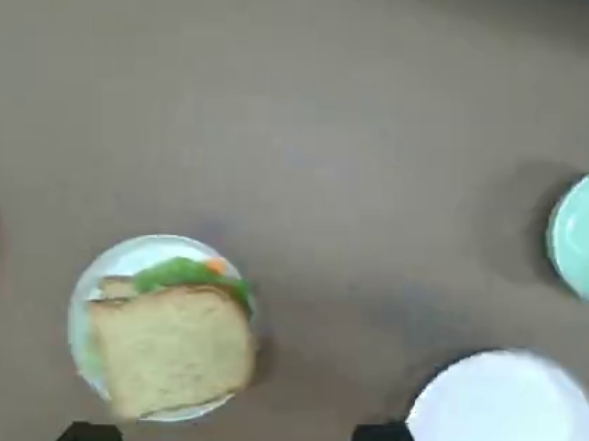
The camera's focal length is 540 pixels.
- width of the top bread slice at pixel (176, 347) in scene: 134 mm
- the top bread slice at pixel (176, 347) distance from lens: 475 mm
- the white plate at pixel (503, 425) depth from viewpoint: 522 mm
